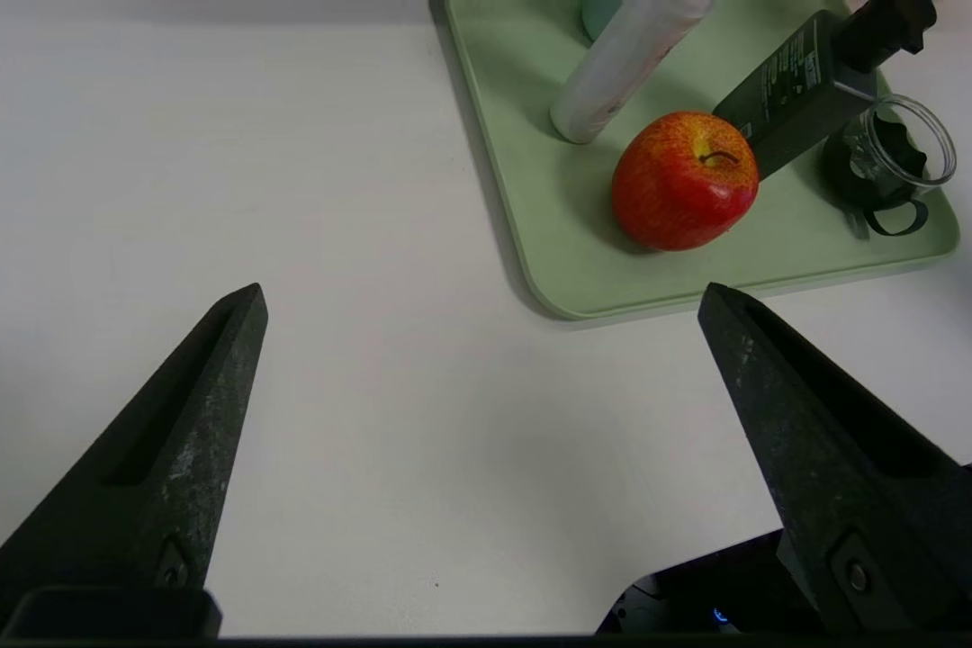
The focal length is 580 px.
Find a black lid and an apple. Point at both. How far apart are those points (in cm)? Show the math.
Black lid: at (881, 30), depth ≈ 30.6 cm
Apple: at (685, 181), depth ≈ 31.9 cm
Gap across the image ≈ 12.7 cm
Depth gap = 31.9 − 30.6 = 1.3 cm
Distance = √(gap across the image² + depth gap²) = √(12.7² + 1.3²) = 12.8 cm
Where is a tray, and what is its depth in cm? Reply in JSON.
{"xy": [796, 241], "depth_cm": 41.2}
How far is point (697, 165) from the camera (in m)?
0.32
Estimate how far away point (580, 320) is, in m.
0.35
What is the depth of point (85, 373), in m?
0.27
